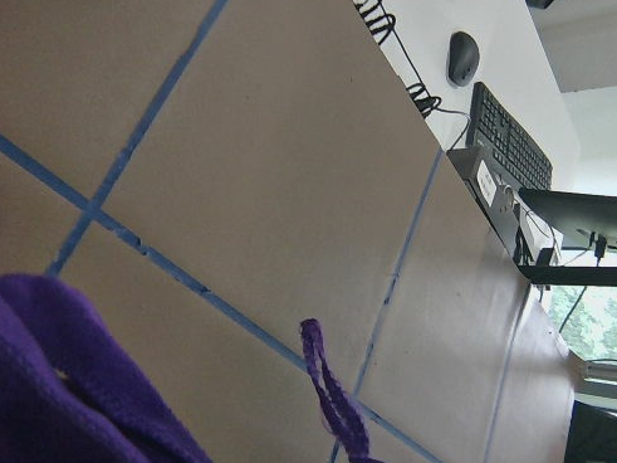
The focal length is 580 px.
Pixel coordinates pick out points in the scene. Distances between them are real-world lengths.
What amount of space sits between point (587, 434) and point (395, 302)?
1031 millimetres

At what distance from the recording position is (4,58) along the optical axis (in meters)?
0.42

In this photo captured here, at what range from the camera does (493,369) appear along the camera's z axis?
1013 millimetres

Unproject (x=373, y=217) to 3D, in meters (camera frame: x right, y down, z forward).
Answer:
(0.084, -0.019, 0.745)

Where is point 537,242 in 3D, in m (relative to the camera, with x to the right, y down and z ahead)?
(0.571, 0.027, 1.430)

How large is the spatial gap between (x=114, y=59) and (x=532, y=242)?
1.11 metres

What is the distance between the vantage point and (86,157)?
46.1 cm

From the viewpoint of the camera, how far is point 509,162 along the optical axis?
4.166 feet

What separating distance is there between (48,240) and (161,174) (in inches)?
4.35

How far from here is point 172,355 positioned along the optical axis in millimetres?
519

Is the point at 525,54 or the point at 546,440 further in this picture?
the point at 525,54

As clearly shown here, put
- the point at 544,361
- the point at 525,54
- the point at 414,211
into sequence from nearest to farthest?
1. the point at 414,211
2. the point at 544,361
3. the point at 525,54

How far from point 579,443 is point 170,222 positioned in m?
1.40

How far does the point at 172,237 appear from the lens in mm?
519

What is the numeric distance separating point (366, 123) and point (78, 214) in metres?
0.39

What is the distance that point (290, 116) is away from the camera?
630mm

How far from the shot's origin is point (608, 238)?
109.3cm

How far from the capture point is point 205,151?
21.50 inches

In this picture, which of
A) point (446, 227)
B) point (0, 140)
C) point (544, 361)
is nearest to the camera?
point (0, 140)

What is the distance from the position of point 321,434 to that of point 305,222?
24.3cm

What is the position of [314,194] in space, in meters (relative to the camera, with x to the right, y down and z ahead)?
(0.007, -0.042, 0.659)

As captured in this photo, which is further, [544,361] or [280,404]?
[544,361]
